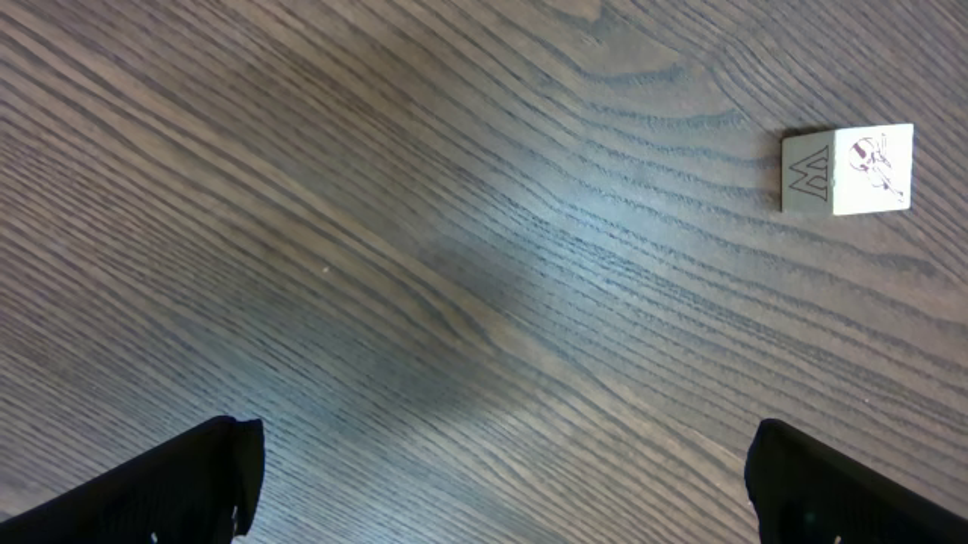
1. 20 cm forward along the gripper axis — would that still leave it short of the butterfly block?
nope
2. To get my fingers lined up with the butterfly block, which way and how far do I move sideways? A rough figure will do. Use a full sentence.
Centering the tool tip on the butterfly block calls for a sideways translation of 13 cm to the right.
